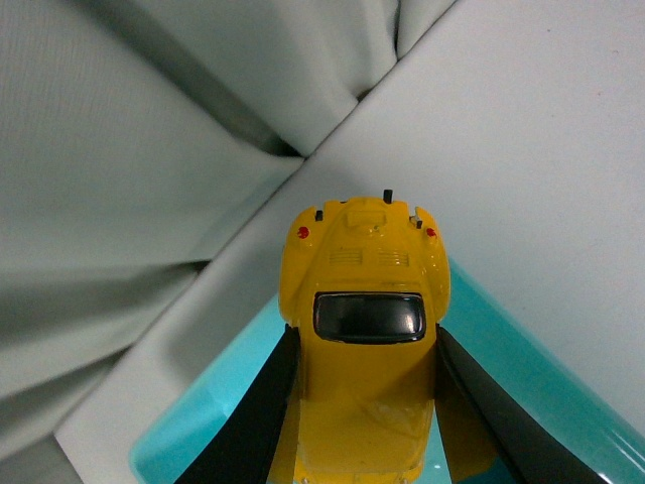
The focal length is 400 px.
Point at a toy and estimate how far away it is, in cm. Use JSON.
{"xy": [363, 334], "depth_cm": 8.8}
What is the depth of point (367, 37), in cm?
25.9
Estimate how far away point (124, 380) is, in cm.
38.4
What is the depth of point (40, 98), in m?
0.115
